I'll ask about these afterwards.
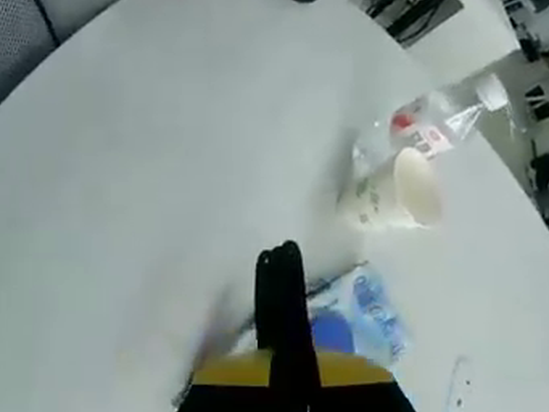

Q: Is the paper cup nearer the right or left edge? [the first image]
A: right
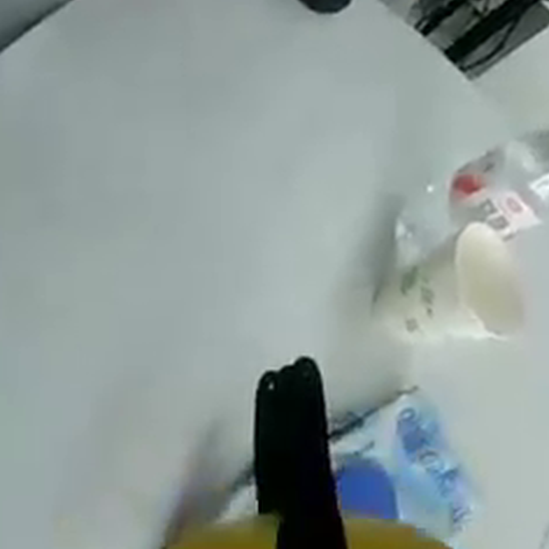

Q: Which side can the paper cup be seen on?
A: right
